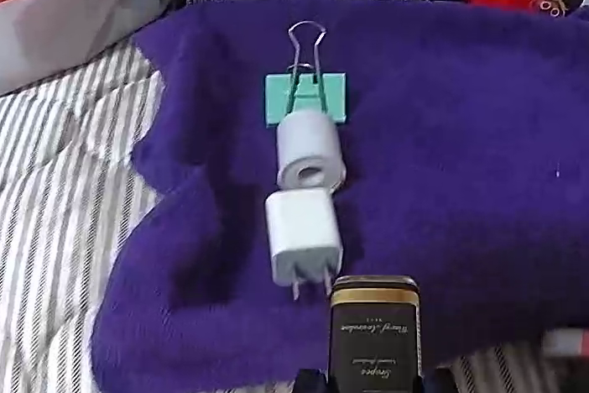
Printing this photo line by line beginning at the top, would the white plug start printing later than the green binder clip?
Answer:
Yes
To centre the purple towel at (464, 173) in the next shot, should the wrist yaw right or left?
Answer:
Right
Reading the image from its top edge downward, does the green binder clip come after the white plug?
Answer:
No
